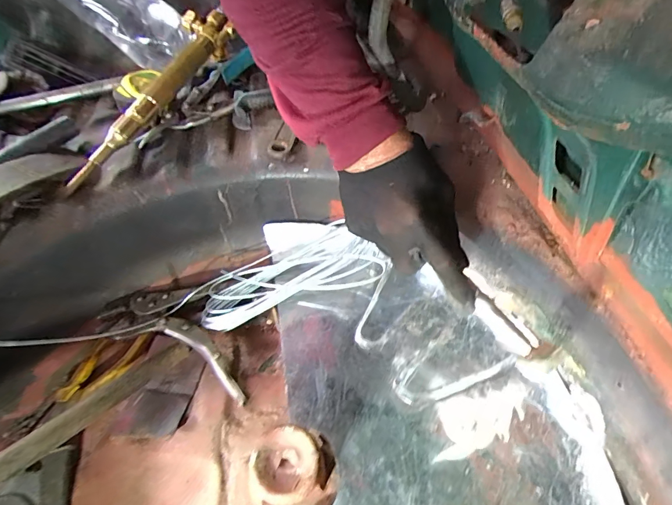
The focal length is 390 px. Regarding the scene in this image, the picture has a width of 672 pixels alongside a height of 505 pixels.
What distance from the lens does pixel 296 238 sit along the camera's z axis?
503 mm

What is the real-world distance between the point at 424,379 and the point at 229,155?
33.7 centimetres

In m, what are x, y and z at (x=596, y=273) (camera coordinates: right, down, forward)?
(0.208, 0.017, 0.314)

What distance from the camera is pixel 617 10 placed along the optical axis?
5.17 inches

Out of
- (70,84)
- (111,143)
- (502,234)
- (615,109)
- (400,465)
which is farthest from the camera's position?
(70,84)

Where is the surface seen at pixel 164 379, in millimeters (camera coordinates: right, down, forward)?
(-187, 138, 429)

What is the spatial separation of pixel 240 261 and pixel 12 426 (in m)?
0.295

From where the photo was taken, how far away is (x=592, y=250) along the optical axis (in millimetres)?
275

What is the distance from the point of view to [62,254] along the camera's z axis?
0.423 metres

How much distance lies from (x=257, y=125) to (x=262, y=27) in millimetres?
185

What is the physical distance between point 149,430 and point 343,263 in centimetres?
26.2

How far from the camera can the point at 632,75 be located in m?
0.124

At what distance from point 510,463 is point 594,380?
0.339ft

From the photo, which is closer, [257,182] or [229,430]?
[229,430]

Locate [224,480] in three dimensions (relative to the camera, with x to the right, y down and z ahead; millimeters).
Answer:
(-97, 198, 342)

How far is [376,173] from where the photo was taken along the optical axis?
13.16 inches

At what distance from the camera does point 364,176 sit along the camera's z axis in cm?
34.3

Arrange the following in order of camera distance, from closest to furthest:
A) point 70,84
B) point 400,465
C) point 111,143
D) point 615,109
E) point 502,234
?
point 615,109 < point 400,465 < point 502,234 < point 111,143 < point 70,84

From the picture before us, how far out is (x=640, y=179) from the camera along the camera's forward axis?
21.7 centimetres

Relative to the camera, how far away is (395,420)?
36.9 centimetres

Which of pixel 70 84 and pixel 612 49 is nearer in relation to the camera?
pixel 612 49

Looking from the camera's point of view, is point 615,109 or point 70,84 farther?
point 70,84

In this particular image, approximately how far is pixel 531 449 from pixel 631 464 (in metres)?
0.073
